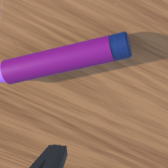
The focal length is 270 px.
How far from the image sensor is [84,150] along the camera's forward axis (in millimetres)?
205

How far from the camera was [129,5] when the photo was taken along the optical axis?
15.4 cm

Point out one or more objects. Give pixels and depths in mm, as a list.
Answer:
- marker (60, 59): 159 mm

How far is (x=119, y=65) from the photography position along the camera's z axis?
170mm

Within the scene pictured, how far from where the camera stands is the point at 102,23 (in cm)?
16.1

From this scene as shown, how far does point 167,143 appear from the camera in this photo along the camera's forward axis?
0.625ft

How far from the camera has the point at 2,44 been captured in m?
0.177

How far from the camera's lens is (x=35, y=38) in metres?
0.172
